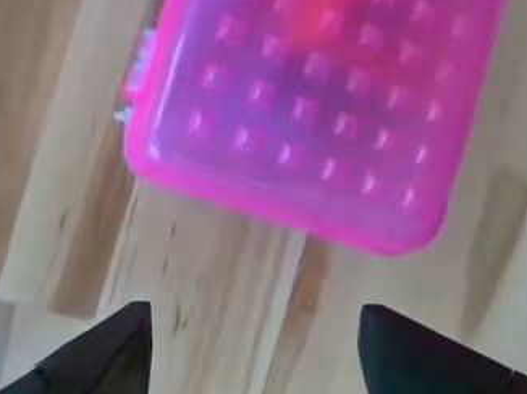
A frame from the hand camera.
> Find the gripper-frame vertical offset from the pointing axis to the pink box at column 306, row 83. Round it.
0.04 meters up.
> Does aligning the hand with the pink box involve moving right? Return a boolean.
True
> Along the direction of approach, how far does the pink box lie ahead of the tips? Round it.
0.09 meters or so.
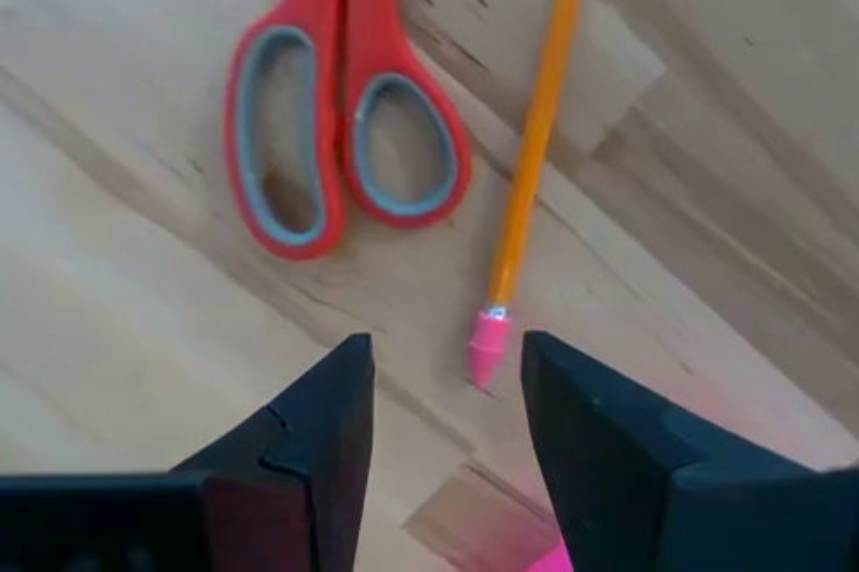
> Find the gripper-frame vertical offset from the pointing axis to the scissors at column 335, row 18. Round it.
0.06 meters up.
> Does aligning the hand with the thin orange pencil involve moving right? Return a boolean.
True
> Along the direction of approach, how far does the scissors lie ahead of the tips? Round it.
0.08 meters or so.
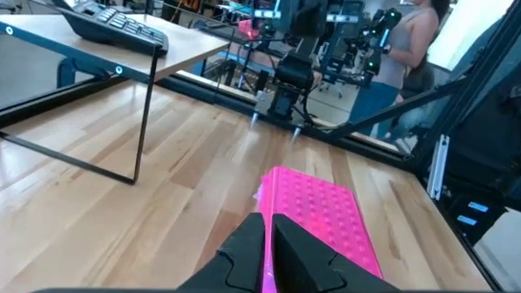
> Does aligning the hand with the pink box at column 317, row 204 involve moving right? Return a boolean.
True
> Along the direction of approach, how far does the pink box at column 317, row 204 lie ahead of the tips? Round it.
0.24 meters or so.
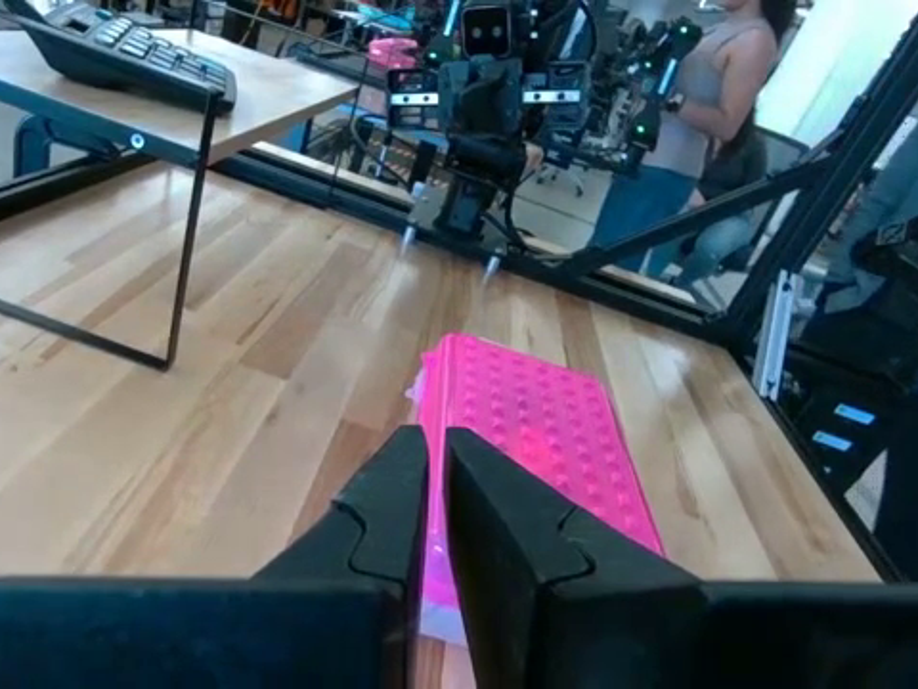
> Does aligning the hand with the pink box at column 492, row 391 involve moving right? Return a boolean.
True
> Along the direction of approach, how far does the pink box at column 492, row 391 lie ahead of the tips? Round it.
0.25 meters or so.
